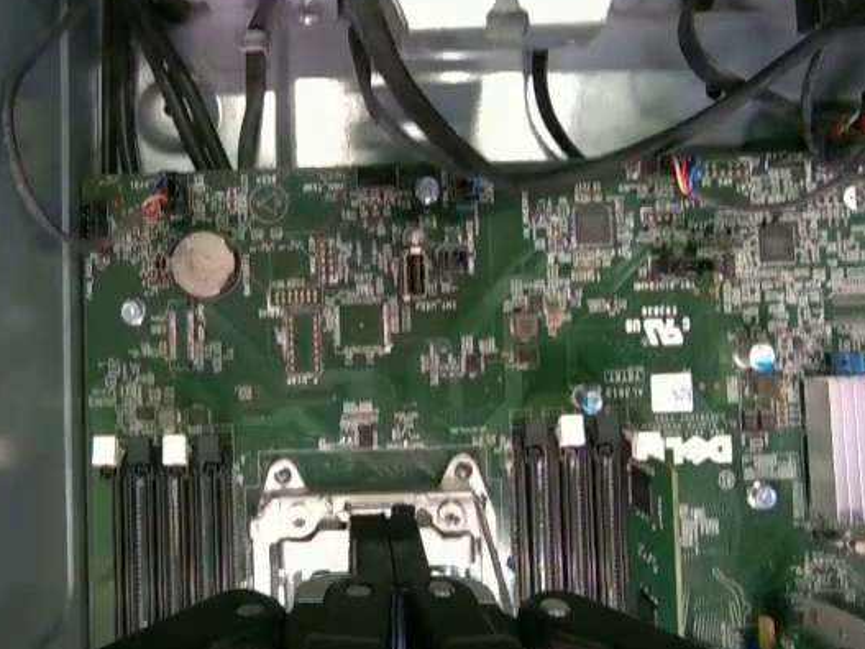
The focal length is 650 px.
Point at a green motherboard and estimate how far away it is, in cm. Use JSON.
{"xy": [619, 352], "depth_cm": 20.4}
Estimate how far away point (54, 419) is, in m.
0.191
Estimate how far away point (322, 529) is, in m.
0.196
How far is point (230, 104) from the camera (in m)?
0.226
